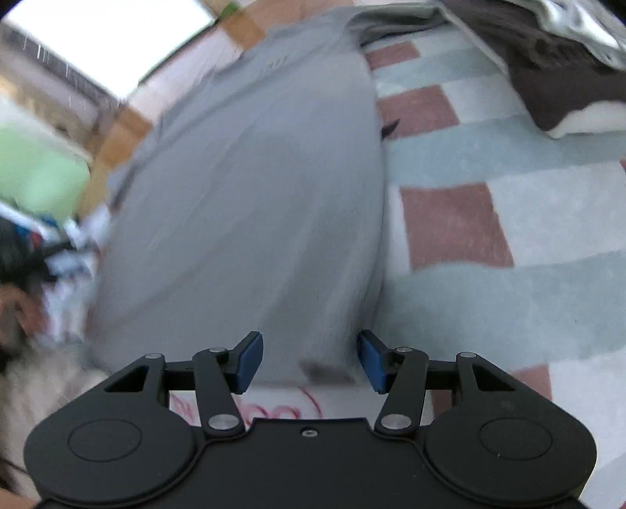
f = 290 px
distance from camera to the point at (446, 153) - 182 mm
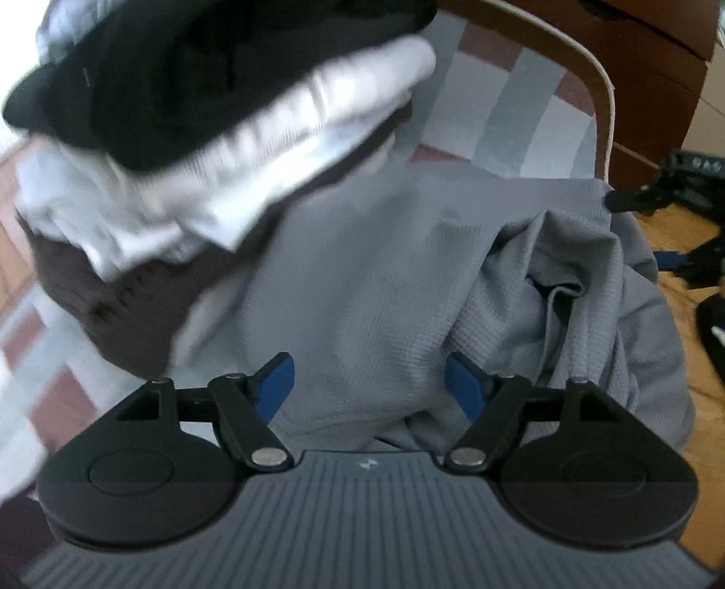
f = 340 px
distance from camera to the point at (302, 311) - 202 mm
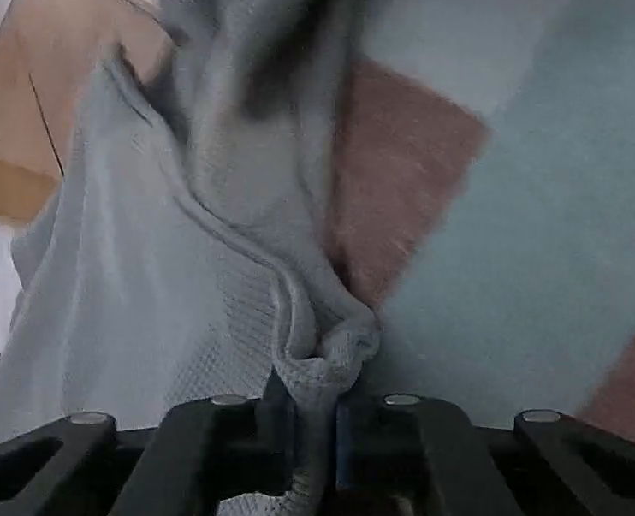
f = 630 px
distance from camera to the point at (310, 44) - 221 mm
